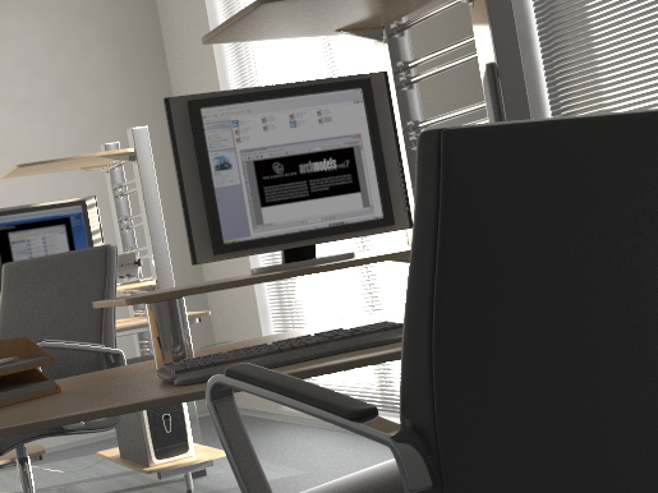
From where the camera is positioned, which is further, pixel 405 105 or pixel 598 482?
pixel 405 105

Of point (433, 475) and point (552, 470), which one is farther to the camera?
point (552, 470)

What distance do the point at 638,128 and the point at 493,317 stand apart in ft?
1.16

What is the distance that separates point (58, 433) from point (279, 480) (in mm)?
1342

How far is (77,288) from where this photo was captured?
3883mm

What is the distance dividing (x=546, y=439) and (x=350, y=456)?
3.50 meters

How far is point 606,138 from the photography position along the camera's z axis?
57.8 inches

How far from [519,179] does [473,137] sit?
102 millimetres

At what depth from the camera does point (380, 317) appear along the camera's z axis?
276 centimetres

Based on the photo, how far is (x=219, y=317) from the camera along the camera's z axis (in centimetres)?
697

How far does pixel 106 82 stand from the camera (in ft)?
22.7

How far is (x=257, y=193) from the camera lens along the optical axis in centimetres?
257

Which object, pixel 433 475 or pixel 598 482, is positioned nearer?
pixel 433 475

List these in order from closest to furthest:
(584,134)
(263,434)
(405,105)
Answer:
(584,134) → (405,105) → (263,434)

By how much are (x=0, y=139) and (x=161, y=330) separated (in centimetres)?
461

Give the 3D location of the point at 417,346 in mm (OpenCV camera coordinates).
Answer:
(106, 120, 1354)

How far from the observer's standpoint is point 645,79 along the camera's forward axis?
340 centimetres

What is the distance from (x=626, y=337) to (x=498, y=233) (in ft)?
1.11

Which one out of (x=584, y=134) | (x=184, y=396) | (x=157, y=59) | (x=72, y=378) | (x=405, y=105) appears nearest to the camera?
(x=584, y=134)

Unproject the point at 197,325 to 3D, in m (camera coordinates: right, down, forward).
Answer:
(-0.80, 0.48, 7.06)

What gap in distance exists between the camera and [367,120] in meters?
2.63

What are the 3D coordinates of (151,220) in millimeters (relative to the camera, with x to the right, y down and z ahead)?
(-771, -115, 5042)

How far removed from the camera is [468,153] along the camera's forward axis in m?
1.30
